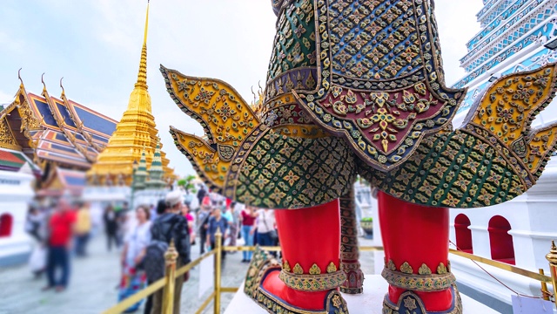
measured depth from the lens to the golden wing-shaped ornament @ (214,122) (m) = 2.12
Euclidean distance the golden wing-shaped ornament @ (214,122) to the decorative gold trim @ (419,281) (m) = 1.72
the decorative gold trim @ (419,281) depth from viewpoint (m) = 2.27
